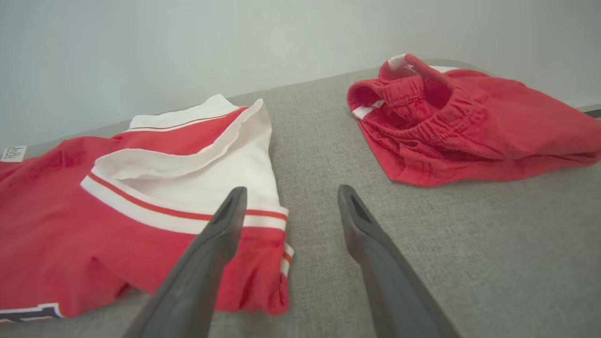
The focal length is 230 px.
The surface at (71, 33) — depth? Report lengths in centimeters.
About 40.7 centimeters.

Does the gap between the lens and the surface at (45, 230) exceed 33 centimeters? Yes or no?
No.

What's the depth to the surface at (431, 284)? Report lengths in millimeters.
About 117 millimeters.

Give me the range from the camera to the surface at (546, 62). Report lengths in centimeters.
About 51.4 centimeters.

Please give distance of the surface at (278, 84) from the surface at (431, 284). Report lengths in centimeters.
About 47.8 centimeters.

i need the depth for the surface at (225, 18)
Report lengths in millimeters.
About 425 millimeters.

